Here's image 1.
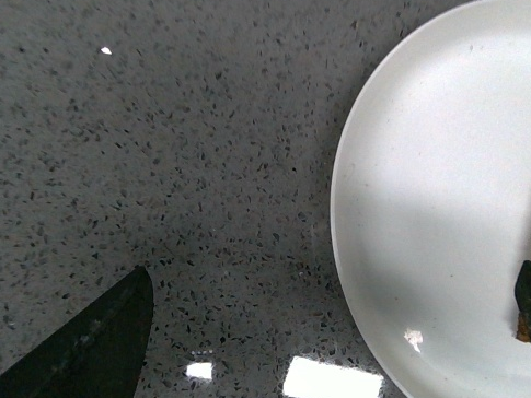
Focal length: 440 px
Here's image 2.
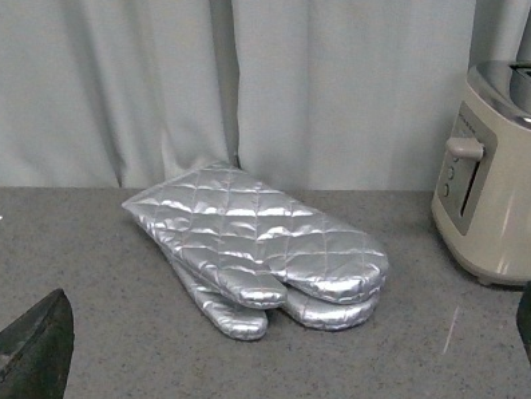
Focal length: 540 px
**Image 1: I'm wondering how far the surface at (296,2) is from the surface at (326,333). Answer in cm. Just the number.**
14.0

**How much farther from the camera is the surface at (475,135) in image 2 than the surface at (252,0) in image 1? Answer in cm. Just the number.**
32.3

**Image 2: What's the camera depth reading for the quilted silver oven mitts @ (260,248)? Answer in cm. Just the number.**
53.2

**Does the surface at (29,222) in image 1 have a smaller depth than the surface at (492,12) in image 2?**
yes

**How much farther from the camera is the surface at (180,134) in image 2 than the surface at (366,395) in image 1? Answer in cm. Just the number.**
46.9

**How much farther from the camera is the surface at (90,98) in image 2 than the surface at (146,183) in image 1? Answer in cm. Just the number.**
43.4

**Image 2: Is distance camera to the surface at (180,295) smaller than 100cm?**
yes

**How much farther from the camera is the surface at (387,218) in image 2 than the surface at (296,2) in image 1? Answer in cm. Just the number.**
45.5

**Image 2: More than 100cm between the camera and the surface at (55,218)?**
no

